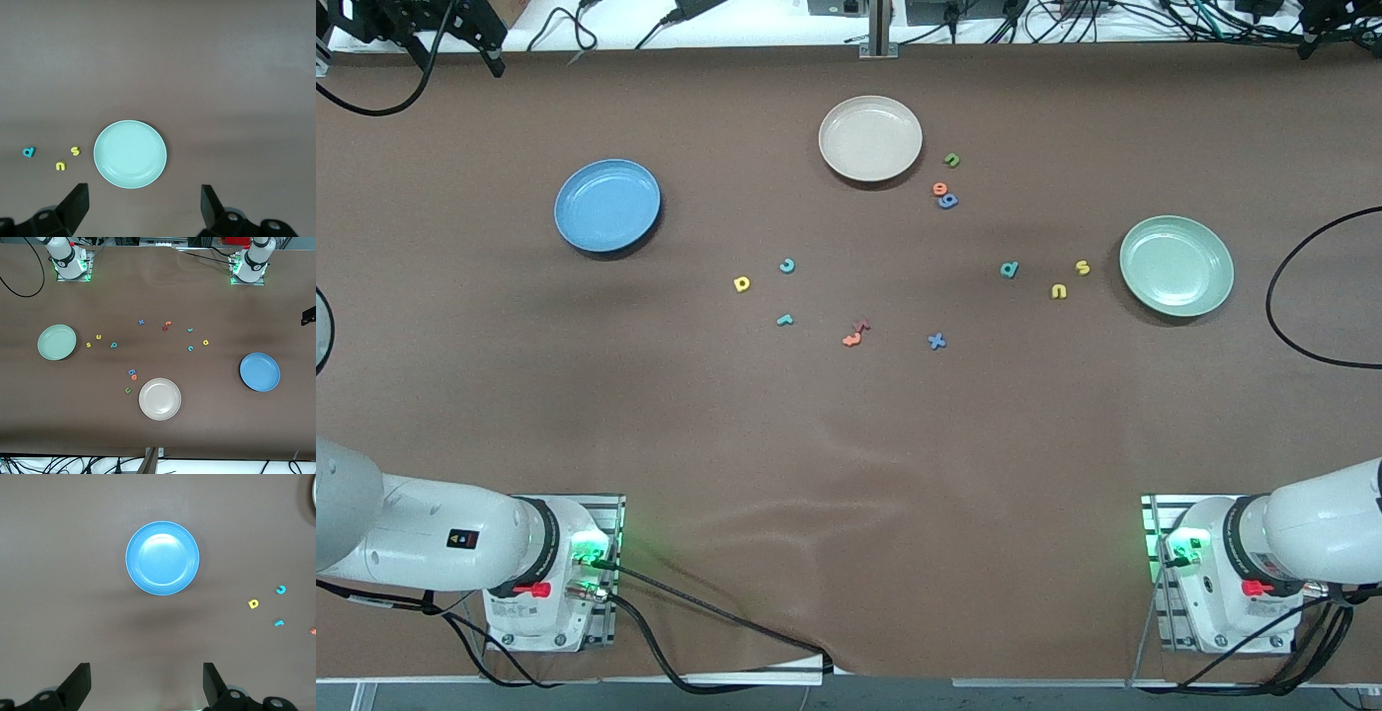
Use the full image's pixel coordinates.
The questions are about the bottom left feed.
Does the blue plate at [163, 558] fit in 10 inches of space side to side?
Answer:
yes
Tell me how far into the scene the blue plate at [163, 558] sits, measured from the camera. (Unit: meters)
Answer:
0.531 meters
